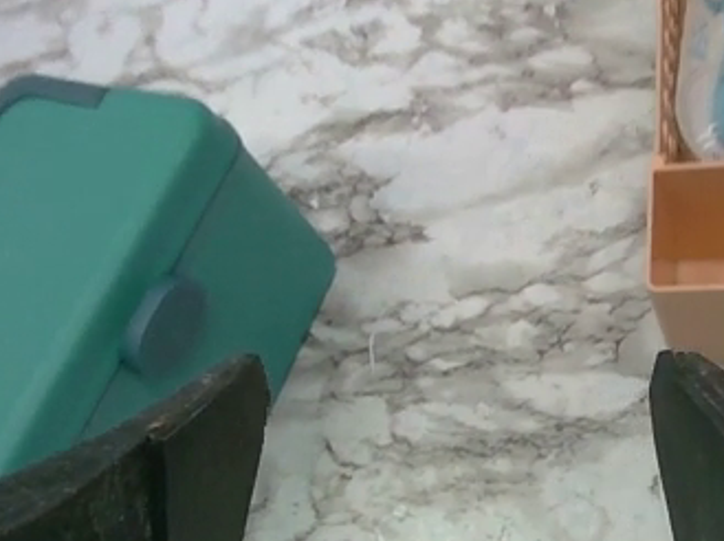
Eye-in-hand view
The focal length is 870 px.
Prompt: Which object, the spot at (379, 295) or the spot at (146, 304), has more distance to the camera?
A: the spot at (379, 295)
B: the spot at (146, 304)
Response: A

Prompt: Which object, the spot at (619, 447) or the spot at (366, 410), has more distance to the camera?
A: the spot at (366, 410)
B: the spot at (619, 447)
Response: A

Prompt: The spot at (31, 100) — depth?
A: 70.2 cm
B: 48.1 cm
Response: B

